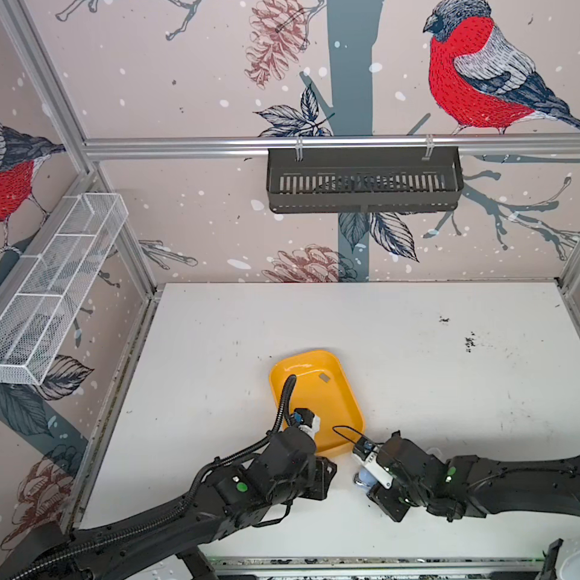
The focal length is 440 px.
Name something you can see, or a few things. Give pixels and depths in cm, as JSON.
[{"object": "aluminium top crossbar", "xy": [73, 146], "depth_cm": 92.6}, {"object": "white wire mesh basket", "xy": [22, 336], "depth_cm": 72.6}, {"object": "black hanging wire basket", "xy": [362, 180], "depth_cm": 105.8}, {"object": "aluminium frame corner post", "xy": [29, 42], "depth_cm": 77.7}]
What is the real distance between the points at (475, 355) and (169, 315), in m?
0.808
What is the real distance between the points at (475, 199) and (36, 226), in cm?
96.2
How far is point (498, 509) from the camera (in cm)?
58.7
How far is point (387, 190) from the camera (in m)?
1.067
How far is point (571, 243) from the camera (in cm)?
118.1
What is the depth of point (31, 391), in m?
0.821
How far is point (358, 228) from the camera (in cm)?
115.4
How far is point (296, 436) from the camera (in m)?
0.661
